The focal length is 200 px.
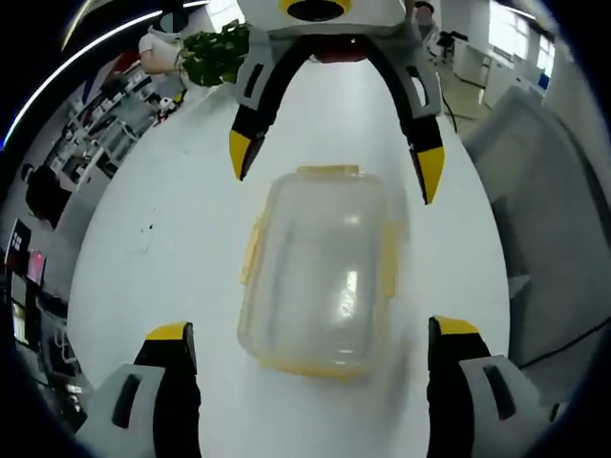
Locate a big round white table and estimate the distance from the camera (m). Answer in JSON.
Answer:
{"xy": [142, 258], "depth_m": 0.279}

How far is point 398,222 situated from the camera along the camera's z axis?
0.752ft

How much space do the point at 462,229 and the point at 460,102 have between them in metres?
2.644

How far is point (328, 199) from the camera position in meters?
0.261

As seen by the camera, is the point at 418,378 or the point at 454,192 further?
the point at 454,192

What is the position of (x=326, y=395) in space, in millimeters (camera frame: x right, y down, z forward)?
(16, 167, 152)

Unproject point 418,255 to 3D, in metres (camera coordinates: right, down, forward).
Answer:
(0.123, 0.029, 0.206)

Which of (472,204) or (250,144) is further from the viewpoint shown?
(472,204)

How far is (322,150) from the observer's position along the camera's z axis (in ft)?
1.015

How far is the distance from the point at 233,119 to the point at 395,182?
41.5cm

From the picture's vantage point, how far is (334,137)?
321 millimetres

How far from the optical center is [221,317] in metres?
0.211

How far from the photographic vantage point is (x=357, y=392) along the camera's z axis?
14.9 centimetres

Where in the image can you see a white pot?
(162, 52)

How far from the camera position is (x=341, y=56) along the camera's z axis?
0.119m

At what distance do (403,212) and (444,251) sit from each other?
2.82 inches

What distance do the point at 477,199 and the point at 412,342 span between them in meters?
0.219

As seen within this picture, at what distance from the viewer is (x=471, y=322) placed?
0.508ft

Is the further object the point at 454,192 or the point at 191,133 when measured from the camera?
the point at 191,133
